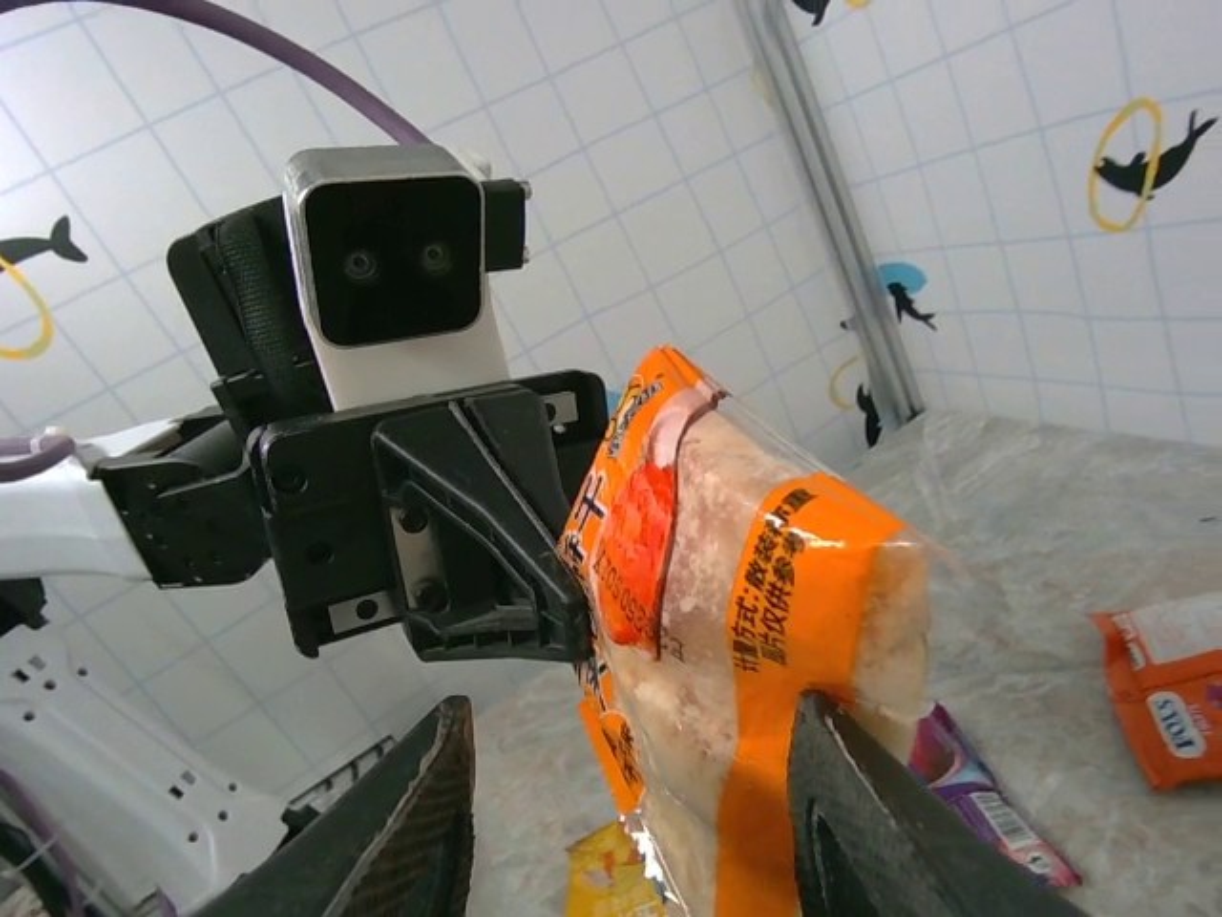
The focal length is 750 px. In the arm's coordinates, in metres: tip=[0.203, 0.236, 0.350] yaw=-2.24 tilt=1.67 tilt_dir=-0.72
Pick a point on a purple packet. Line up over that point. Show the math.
Purple packet: pixel (944, 759)
Spot straight below the gripper: (724, 885)
Error right in the image ~ 0.059 m
Error up in the image ~ 0.279 m
Image right, in the arm's axes = (cos(yaw), sin(yaw)) = (cos(-2.24), sin(-2.24)) = (-0.620, -0.784)
Image up, in the arm's axes = (-sin(yaw), cos(yaw)) = (0.784, -0.620)
Move = error right * image right + error up * image up = 0.059 * (-0.620, -0.784) + 0.279 * (0.784, -0.620) = (0.182, -0.219) m
Target = tip + move = (0.203, 0.236) + (0.182, -0.219) = (0.385, 0.017) m
Length of the move = sqrt(0.182**2 + (-0.219)**2) = 0.285 m
Lined up before moving (within 0.02 m)? 0.285 >= 0.02, so no
